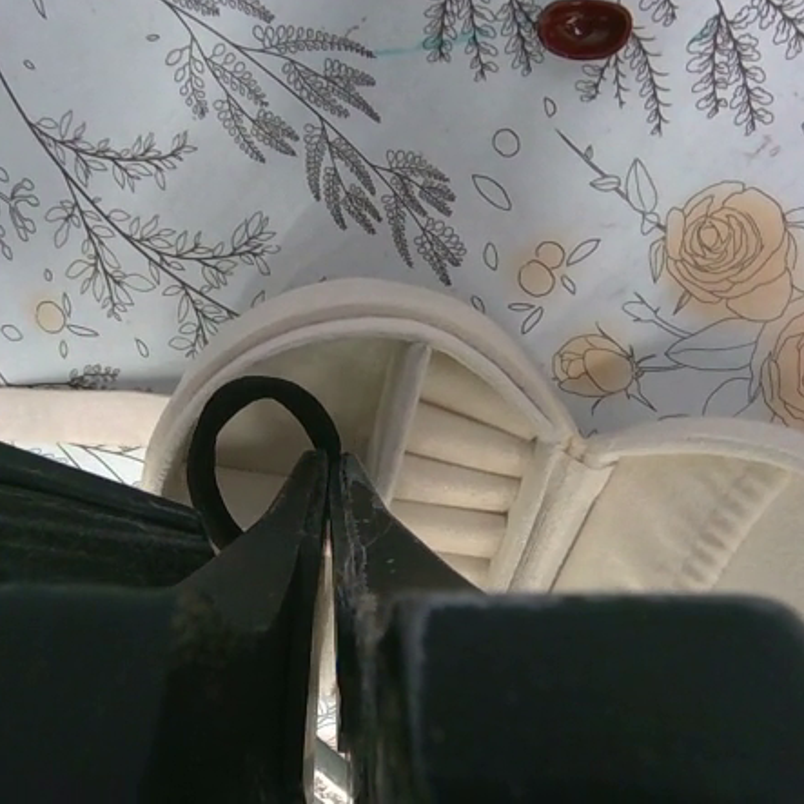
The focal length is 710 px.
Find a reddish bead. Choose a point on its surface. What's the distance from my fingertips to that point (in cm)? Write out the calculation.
Where the fingertips would meet: pixel (331, 465), depth ≈ 14.9 cm
Reddish bead: pixel (576, 28), depth ≈ 14.7 cm
Ahead = object depth − fingertip depth = 14.7 − 14.9 = -0.2 cm
Right of the fingertips ≈ 5.1 cm
Down from the fingertips ≈ -9.1 cm
Total distance = √(ahead² + right² + down²) = √((-0.2)² + 5.1² + (-9.1)²) = 10.4 cm
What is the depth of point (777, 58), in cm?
14.7
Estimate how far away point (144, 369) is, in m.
0.196
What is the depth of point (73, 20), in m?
0.172
